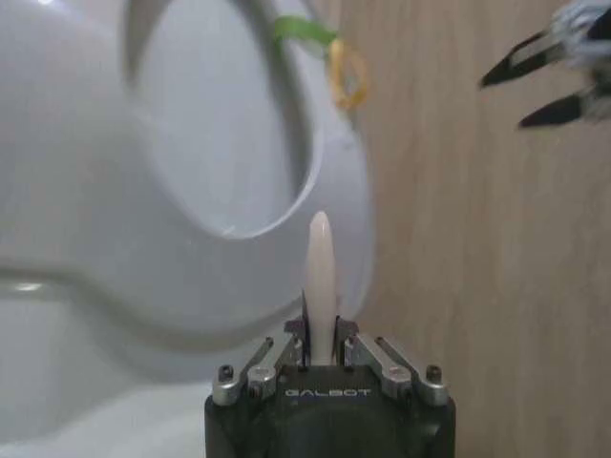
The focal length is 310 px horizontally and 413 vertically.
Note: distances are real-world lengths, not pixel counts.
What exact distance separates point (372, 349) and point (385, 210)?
1.945 feet

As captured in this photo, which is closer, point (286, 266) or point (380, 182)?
point (286, 266)

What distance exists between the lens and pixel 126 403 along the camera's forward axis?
25.5cm

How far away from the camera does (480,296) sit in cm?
54.5

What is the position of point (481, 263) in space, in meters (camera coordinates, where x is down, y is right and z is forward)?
(0.041, 0.306, 0.551)

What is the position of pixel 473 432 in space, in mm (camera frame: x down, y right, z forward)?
(251, 274, 518)

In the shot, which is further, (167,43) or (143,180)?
(167,43)

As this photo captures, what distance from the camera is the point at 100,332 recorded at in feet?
0.798

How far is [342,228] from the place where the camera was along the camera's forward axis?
368 millimetres

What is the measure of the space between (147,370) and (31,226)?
121 mm

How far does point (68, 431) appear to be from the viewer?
22.1 centimetres

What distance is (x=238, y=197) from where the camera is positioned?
37.1 centimetres

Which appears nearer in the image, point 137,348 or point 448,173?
point 137,348

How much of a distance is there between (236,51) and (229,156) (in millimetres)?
111

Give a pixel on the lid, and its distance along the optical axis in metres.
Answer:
[87, 220], 0.223 metres

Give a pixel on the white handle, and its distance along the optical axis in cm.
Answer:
[320,273], 18.2 cm

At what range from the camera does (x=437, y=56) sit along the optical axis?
669mm

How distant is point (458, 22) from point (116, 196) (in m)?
0.686

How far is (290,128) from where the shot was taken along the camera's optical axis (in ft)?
1.359
